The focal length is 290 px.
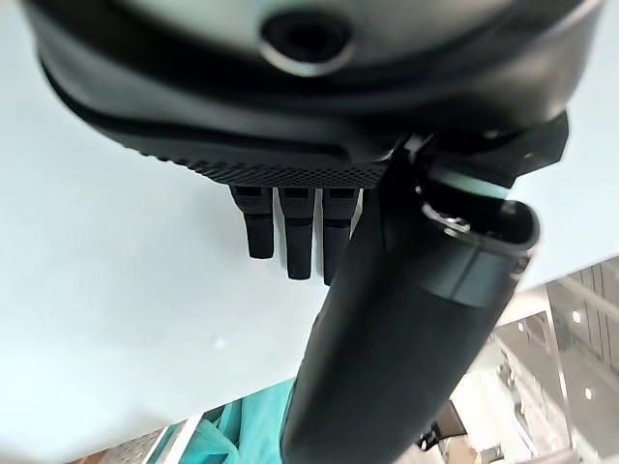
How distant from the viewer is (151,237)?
169 mm

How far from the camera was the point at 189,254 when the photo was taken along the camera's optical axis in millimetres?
175

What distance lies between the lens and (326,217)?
0.500 ft

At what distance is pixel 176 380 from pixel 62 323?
84 millimetres

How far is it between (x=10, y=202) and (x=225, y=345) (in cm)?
14.8

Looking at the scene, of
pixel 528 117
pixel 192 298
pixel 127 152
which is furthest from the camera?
pixel 192 298

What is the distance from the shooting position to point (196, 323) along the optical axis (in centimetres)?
19.7

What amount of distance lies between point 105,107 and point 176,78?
17 millimetres

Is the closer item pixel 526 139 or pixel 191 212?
pixel 526 139

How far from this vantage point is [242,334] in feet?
0.667

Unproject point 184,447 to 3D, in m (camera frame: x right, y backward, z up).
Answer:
(-0.110, -0.232, -0.161)

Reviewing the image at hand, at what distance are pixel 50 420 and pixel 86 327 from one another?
11.5cm

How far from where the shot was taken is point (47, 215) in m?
0.162

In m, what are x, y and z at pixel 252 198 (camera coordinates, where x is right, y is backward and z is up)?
(-0.032, -0.131, 0.020)

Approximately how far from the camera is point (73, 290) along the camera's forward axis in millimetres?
182

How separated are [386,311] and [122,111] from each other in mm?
60

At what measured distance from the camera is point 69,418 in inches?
9.13

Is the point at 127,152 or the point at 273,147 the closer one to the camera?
the point at 273,147

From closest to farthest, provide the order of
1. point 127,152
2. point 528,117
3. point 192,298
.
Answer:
1. point 528,117
2. point 127,152
3. point 192,298

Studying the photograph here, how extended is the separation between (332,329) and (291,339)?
145mm

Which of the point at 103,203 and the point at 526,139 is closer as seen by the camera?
the point at 526,139

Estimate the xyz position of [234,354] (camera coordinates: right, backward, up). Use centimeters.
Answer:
(-6.4, -21.1, -8.0)

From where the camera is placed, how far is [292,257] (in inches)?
6.47
